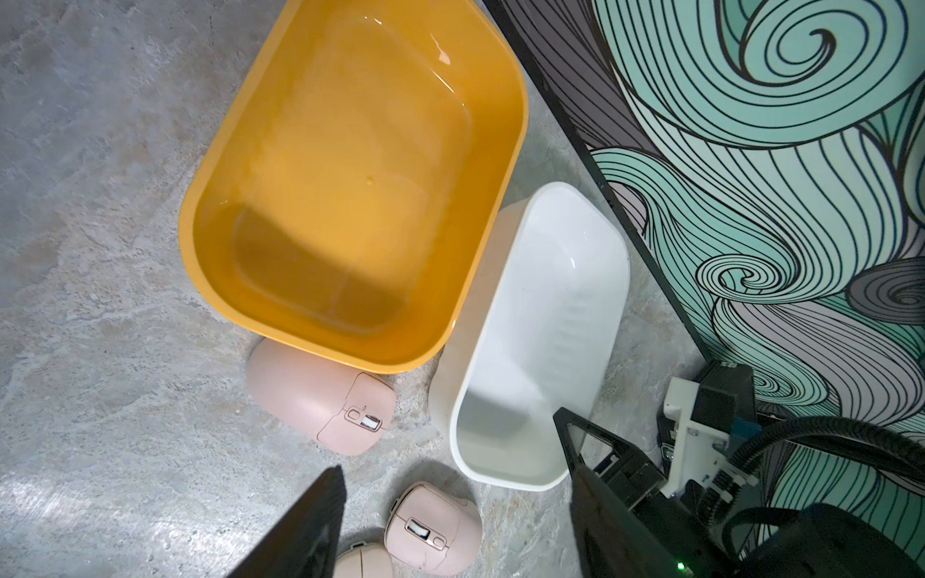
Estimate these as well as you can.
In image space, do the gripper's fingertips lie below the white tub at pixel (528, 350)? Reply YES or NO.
YES
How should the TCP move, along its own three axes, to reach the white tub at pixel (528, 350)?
Right: 7.9 centimetres, down: 12.4 centimetres and forward: 23.0 centimetres
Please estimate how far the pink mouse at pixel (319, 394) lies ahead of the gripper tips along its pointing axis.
10.3 centimetres
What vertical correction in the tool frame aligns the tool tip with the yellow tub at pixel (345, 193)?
Up: 4.1 centimetres
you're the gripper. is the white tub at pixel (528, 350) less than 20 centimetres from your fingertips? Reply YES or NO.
NO
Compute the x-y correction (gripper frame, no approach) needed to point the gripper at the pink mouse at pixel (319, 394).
Left: 9.1 centimetres and down: 6.5 centimetres
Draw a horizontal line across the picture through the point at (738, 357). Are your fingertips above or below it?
Below
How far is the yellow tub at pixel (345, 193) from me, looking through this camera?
24.8 centimetres
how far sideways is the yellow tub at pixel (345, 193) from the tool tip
Left: 8.5 centimetres
